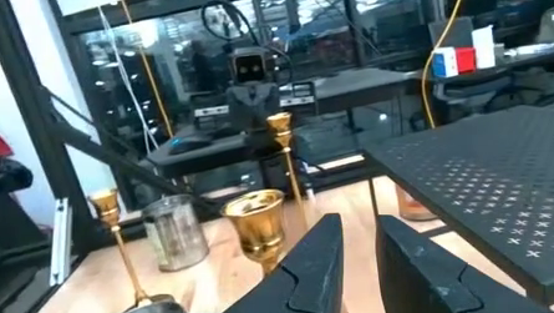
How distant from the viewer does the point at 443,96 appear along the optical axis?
138.20 inches

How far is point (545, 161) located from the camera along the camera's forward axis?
29.8 centimetres

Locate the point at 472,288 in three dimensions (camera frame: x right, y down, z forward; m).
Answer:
(0.032, 0.021, 0.061)

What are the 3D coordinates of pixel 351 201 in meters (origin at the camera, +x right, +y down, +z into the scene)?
(0.130, 0.077, 0.682)

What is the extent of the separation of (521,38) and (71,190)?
4.27 metres

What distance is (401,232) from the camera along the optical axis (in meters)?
0.09

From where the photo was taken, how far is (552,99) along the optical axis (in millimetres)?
3824

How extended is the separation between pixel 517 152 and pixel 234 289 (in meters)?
0.36

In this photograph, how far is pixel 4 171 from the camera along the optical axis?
97.9 cm

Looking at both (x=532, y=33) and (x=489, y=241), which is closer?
(x=489, y=241)

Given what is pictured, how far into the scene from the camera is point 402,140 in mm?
457

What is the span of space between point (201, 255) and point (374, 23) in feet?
11.91

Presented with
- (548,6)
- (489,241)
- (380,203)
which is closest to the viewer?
(489,241)

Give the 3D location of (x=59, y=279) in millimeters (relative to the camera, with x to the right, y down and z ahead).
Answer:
(-340, 195, 674)

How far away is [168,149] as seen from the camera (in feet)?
4.03

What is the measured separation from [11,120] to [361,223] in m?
3.46

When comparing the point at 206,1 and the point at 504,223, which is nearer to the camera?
the point at 504,223

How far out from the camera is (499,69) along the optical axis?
232.0 cm

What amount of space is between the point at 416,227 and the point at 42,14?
126.56 inches

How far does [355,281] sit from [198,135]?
0.85 meters

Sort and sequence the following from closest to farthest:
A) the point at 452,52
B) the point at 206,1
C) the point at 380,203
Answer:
the point at 380,203, the point at 452,52, the point at 206,1

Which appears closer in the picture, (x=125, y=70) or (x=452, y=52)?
(x=452, y=52)

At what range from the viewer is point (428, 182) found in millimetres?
320
